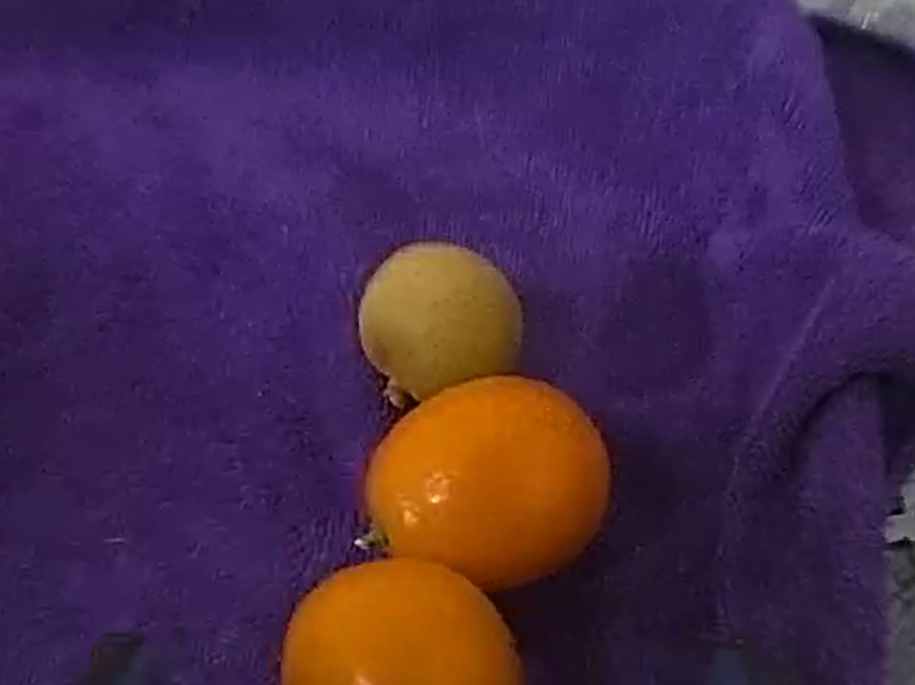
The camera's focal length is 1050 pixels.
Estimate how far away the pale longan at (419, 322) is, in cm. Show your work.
Physical size ≈ 2.7 cm
Opposite edges: (359, 341), (516, 292)
Apparent size = √((516 - 359)² + (341 - 292)²) = 164 px
Depth = focal length × physical size / apparent size = 1050 × 2.7 / 164 = 17.3 cm
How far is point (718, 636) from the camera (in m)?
0.149
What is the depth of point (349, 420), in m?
0.177
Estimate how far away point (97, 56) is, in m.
0.240
